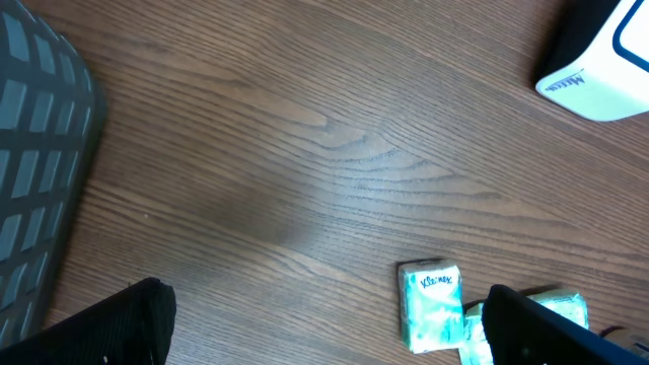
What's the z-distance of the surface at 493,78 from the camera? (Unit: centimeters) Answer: About 31.3 cm
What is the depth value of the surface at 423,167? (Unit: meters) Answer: About 0.308 m
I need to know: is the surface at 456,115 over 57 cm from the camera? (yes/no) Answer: No
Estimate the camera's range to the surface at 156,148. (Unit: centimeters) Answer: About 27.5 cm
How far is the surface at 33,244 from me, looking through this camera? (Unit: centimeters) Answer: About 20.7 cm
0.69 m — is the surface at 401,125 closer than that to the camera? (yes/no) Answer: Yes
